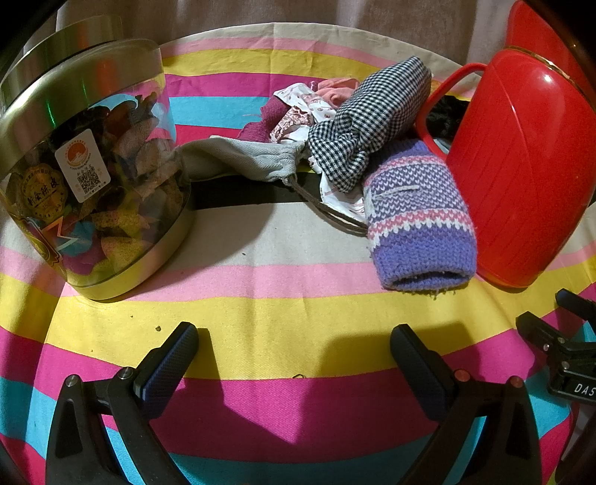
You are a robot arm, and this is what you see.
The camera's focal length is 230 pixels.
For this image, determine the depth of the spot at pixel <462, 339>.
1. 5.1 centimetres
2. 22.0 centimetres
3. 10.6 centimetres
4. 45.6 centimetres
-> 3.
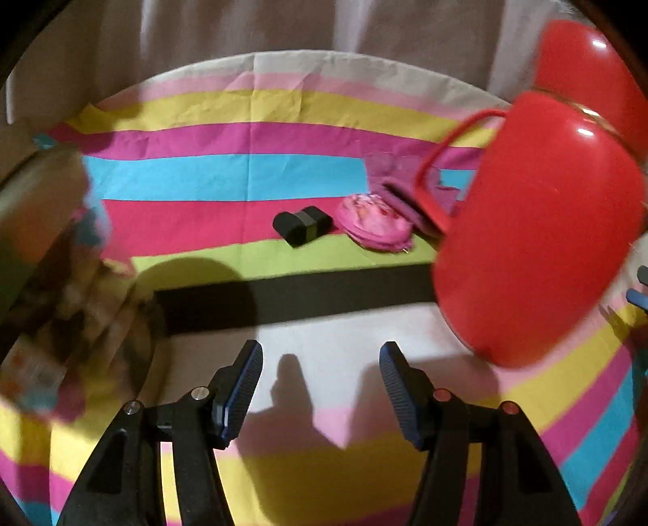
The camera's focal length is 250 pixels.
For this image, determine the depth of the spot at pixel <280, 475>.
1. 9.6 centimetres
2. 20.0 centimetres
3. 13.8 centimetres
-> 1.
